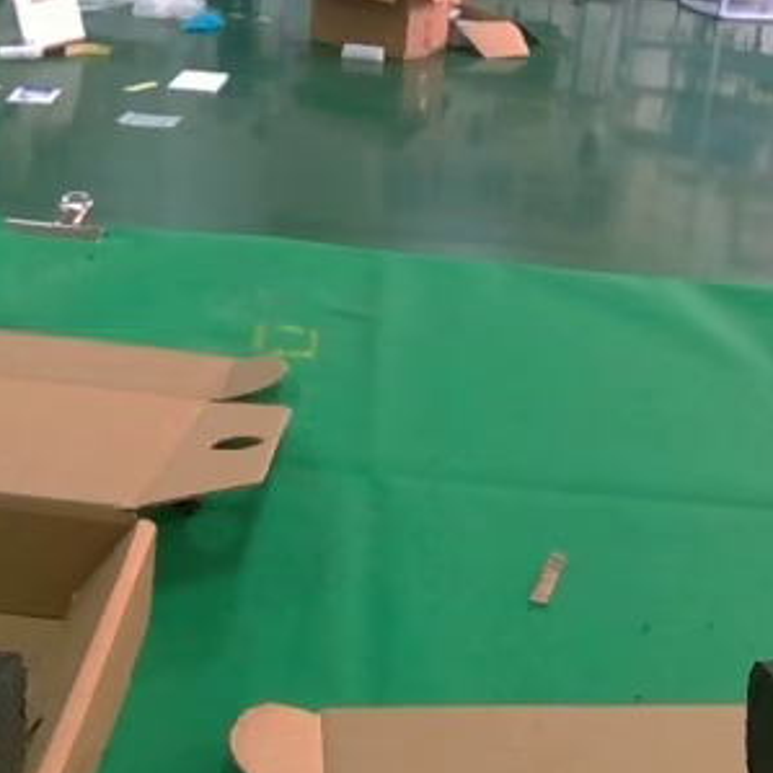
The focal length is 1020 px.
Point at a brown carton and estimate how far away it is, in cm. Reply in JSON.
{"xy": [381, 3], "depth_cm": 412.9}
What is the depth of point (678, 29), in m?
4.782
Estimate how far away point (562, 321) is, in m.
0.670
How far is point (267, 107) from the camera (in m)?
3.572
